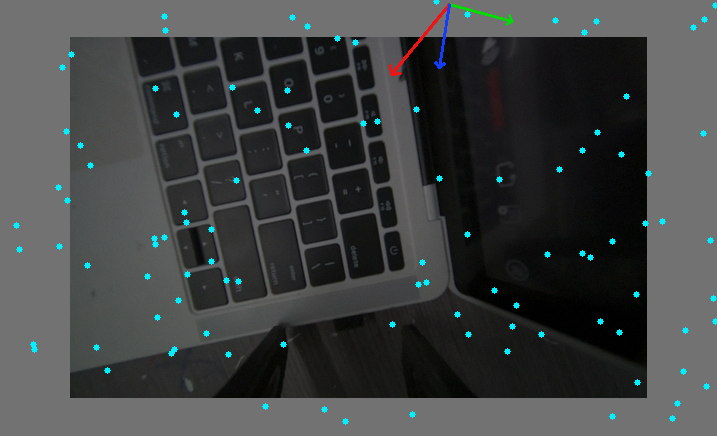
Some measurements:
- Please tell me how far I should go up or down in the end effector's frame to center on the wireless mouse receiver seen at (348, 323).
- Up 2 millimeters
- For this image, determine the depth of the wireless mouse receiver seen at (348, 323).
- 98 millimeters
